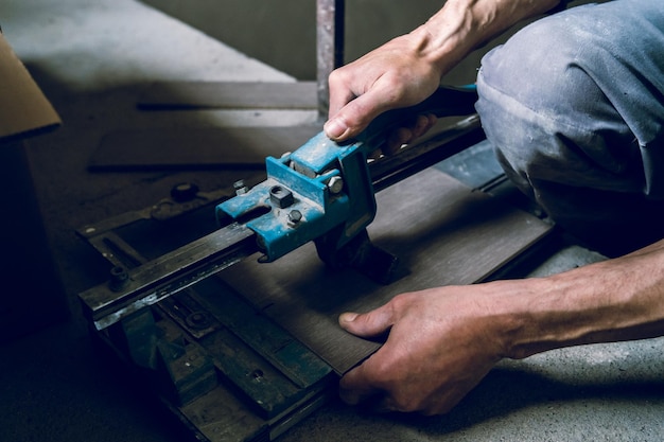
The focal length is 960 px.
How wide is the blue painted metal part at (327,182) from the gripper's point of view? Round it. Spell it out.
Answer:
eleven centimetres
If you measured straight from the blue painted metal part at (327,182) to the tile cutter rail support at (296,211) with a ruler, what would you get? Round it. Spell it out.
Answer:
five centimetres
